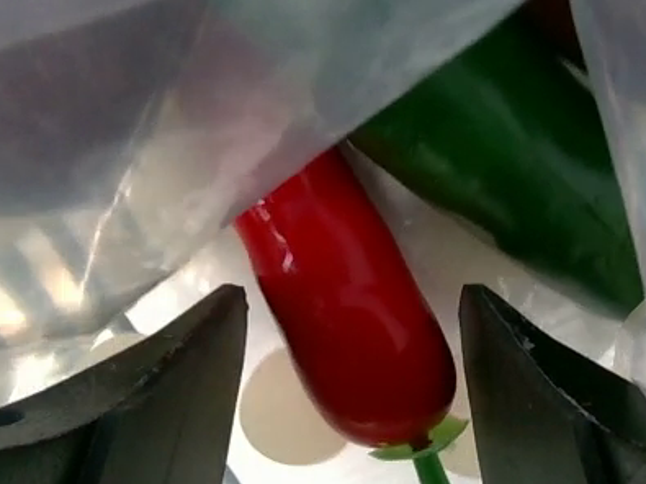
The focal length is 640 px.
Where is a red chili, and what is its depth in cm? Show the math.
Position in the image: (372, 357)
Endpoints: (305, 385), (434, 318)
Span in the image = √((434 - 305)² + (385 - 318)²) = 145 px
True span ≈ 3.2 cm
Depth = focal length · true span / span in the image = 640 · 3.2 / 145 = 14.1 cm
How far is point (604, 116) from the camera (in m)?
0.156
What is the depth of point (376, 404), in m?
0.137
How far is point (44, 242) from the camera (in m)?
0.175
